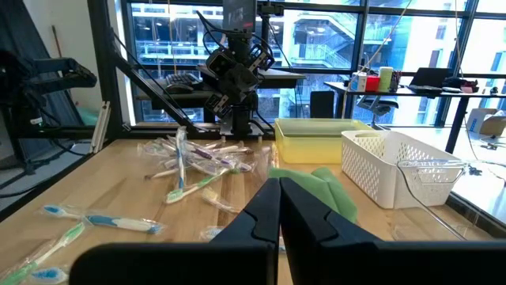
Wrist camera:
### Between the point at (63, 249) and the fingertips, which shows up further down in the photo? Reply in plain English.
In the photo, the point at (63, 249) appears further down.

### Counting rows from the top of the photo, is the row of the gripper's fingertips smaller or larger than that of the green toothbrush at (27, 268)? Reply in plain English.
The row number is smaller for the gripper's fingertips.

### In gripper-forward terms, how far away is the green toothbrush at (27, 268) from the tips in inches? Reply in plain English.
Projected onto the approach axis, the distance from the fingertips to the green toothbrush at (27, 268) comes to 5.0 in.

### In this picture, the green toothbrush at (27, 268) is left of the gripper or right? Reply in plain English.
The side of the gripper that the green toothbrush at (27, 268) is on is the left.

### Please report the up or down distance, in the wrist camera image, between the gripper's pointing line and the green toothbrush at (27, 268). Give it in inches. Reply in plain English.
Looking through the wrist camera, the vertical separation between the gripper's forward line and the green toothbrush at (27, 268) is 7.2 in down.

